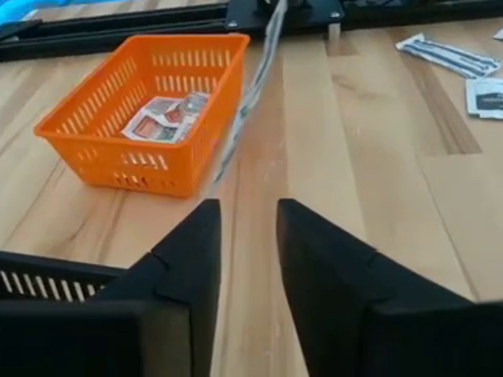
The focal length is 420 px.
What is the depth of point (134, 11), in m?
0.566
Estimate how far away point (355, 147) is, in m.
0.313
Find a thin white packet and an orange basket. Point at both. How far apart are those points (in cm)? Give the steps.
Thin white packet: pixel (473, 65), depth ~ 37.5 cm
Orange basket: pixel (162, 65), depth ~ 39.5 cm
Offset in the image plane ~ 28.2 cm
Depth offset = 39.5 - 37.5 = 2.0 cm
Total distance = sqrt(offset in the image plane**2 + depth offset**2) = sqrt(28.2**2 + 2.0**2) = 28.3 cm
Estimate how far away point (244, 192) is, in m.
0.292
